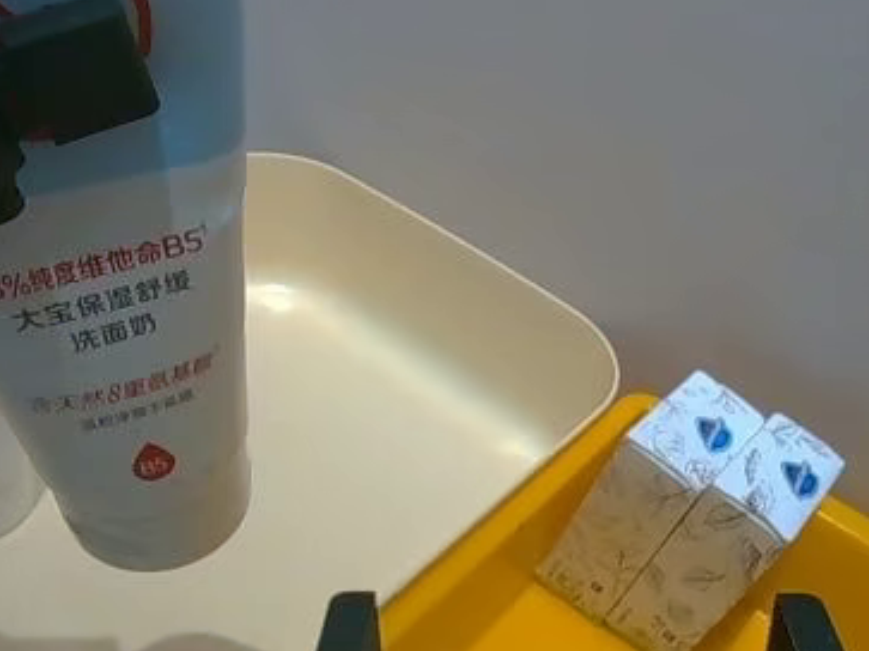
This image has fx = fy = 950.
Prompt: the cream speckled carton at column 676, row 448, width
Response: 1.3 in

